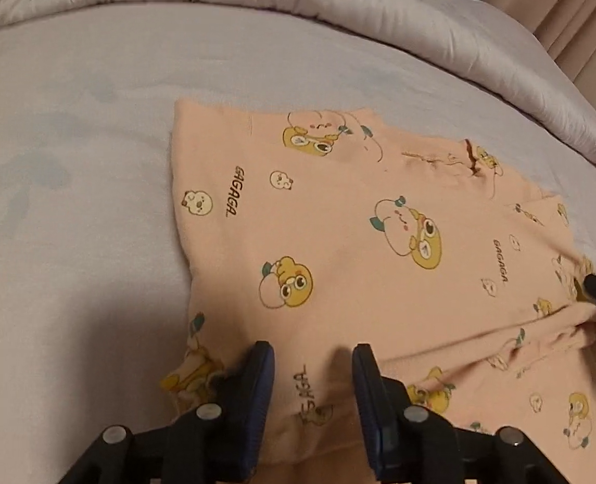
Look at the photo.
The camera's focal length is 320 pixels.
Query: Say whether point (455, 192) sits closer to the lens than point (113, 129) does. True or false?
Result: False
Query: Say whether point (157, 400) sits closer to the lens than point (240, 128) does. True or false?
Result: True
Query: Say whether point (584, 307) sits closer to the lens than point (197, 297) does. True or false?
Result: False
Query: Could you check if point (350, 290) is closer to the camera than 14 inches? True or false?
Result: True
